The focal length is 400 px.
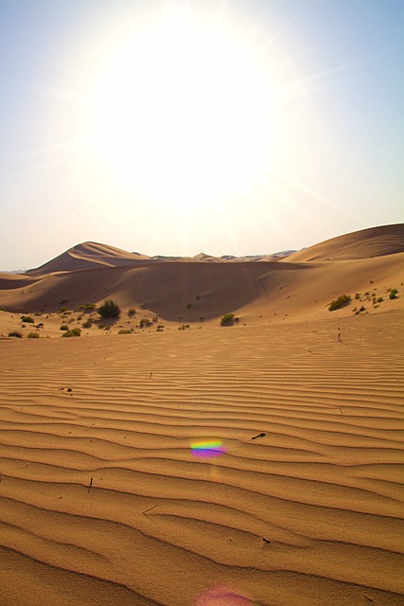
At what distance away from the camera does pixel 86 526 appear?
1.72 metres

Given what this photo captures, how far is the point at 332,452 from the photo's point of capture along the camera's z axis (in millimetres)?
2354

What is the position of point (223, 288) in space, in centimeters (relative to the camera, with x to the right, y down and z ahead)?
(162, -109, 2955)

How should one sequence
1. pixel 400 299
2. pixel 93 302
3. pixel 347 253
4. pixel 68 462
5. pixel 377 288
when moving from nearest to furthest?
pixel 68 462
pixel 400 299
pixel 377 288
pixel 93 302
pixel 347 253

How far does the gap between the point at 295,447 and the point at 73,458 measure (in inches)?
53.3

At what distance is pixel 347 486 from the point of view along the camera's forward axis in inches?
77.7

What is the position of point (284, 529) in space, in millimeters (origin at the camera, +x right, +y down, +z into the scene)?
(342, 942, 1653)

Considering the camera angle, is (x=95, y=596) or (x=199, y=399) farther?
(x=199, y=399)

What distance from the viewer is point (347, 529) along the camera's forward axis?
1.64 meters

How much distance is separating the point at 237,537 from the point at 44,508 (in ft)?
3.02

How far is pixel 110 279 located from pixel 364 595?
3631 centimetres

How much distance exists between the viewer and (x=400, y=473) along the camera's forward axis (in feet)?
6.84

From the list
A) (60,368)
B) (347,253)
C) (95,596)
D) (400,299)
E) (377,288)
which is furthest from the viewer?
(347,253)

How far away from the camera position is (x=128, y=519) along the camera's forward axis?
1757 mm

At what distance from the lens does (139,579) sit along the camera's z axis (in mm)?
1412

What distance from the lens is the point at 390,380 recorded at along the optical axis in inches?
157

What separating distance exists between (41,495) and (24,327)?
49.5 feet

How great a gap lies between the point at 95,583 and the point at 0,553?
453mm

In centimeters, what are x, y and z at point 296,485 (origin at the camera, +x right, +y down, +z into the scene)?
(47, 91, 199)

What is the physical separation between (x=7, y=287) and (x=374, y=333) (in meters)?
52.4

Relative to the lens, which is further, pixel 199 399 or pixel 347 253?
pixel 347 253

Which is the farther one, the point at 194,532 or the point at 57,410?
the point at 57,410

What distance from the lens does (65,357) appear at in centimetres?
743
